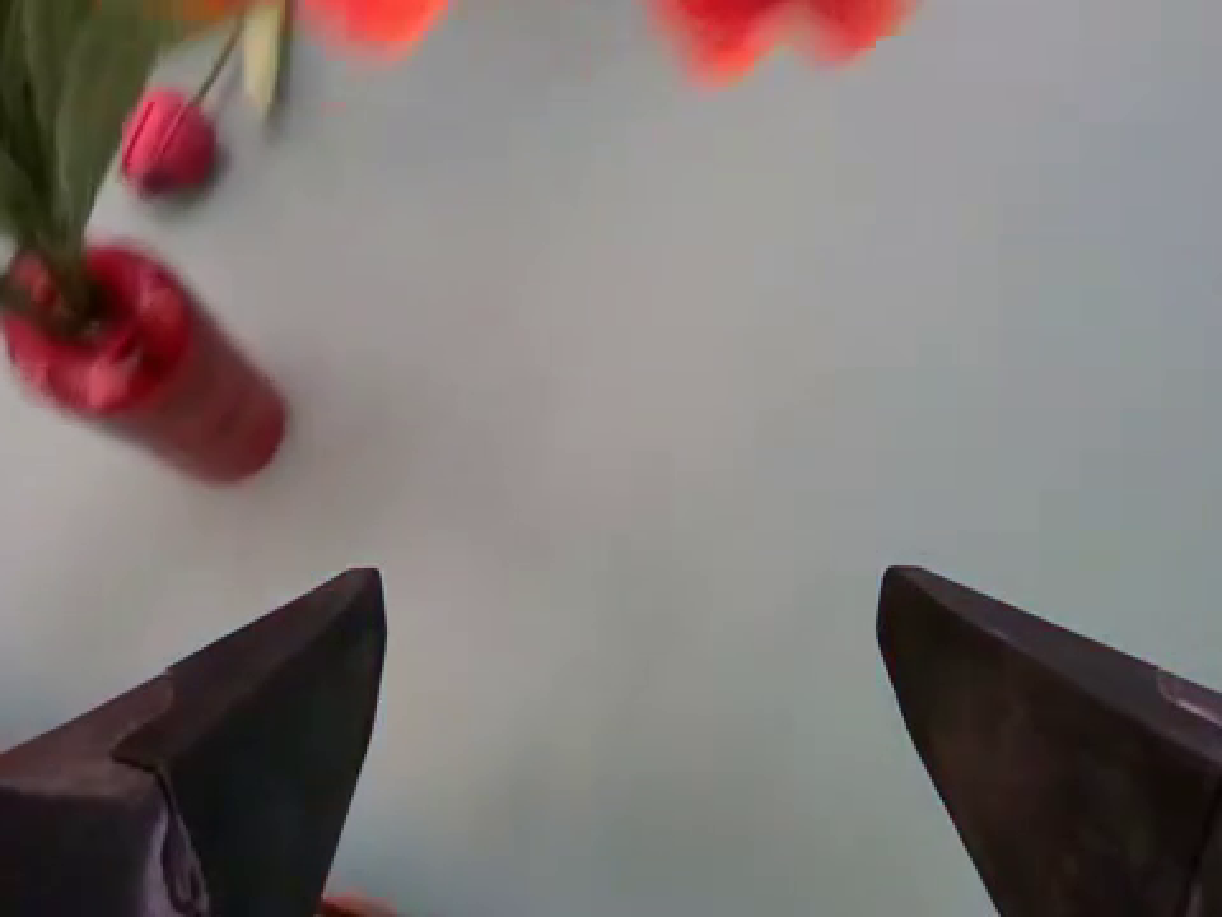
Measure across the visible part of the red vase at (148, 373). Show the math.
Actual span ≈ 4.2 cm
Edges: (99, 423), (207, 315)
Span in the image = √((207 - 99)² + (423 - 315)²) = 153 px
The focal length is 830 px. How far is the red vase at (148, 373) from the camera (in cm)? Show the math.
Distance = focal length · actual span / span in the image = 830 · 4.2 / 153 = 22.8 cm
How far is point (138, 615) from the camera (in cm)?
31.4
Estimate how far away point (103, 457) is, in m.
0.327
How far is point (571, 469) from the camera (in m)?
0.345
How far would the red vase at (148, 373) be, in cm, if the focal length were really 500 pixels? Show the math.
Distance = focal length · actual span / span in the image = 500 · 4.2 / 153 = 13.7 cm
